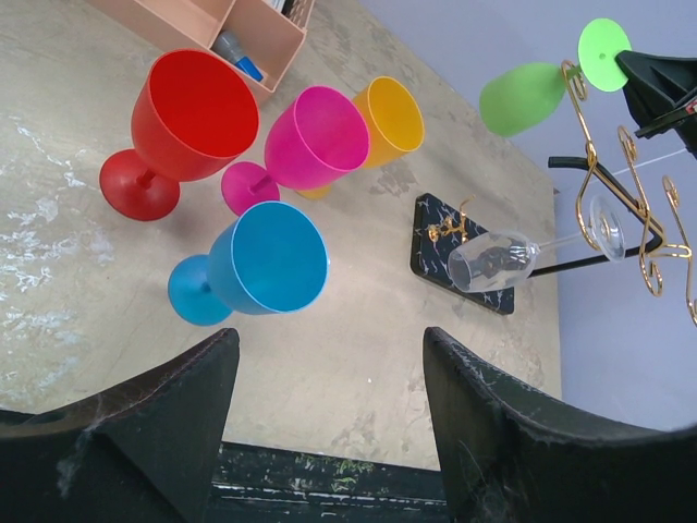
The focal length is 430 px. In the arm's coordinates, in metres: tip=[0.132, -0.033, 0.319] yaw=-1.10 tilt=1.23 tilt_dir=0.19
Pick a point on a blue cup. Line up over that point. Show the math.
Blue cup: pixel (267, 264)
Going straight down, the gripper lands at: (126, 372)
Error right in the image ~ 0.083 m
Error up in the image ~ 0.095 m
Image right, in the arm's axes = (cos(yaw), sin(yaw)) = (cos(-1.10), sin(-1.10)) = (0.454, -0.891)
Image up, in the arm's axes = (-sin(yaw), cos(yaw)) = (0.891, 0.454)
Move = error right * image right + error up * image up = 0.083 * (0.454, -0.891) + 0.095 * (0.891, 0.454) = (0.122, -0.031) m
New position = tip + move = (0.132, -0.033) + (0.122, -0.031) = (0.254, -0.064) m
Length of the move = sqrt(0.122**2 + (-0.031)**2) = 0.126 m
Lined up before moving (within 0.02 m)? 0.126 >= 0.02, so no
